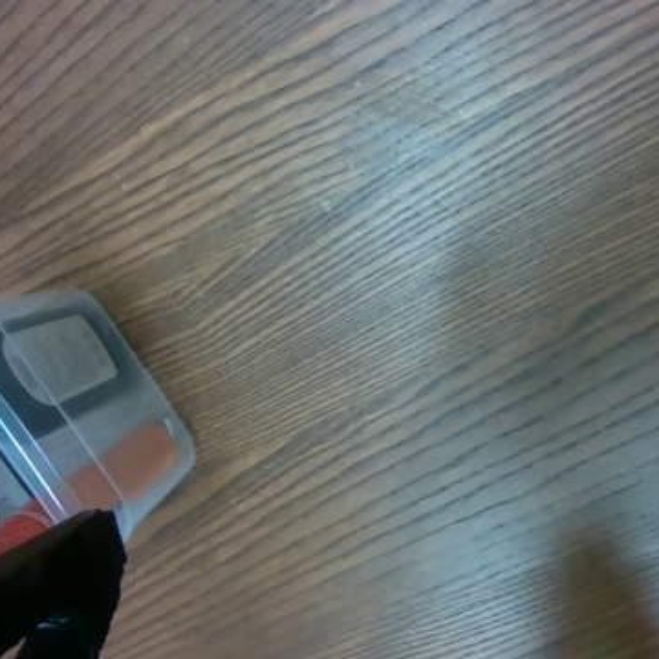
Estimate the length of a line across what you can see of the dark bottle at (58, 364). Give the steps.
Real span: about 4.8 cm
Edge pixels: (26, 316), (89, 410)
Span in the image = sqrt((89 - 26)^2 + (410 - 316)^2) = 113 px
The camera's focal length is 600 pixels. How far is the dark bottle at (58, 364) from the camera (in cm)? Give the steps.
Distance from the camera = focal length * real span / span in the image = 600 * 4.8 / 113 = 25.5 cm
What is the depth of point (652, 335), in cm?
25.8
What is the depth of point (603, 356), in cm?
26.4
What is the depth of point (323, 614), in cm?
32.3
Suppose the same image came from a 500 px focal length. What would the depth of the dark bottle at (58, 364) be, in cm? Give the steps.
Distance from the camera = focal length * real span / span in the image = 500 * 4.8 / 113 = 21.2 cm
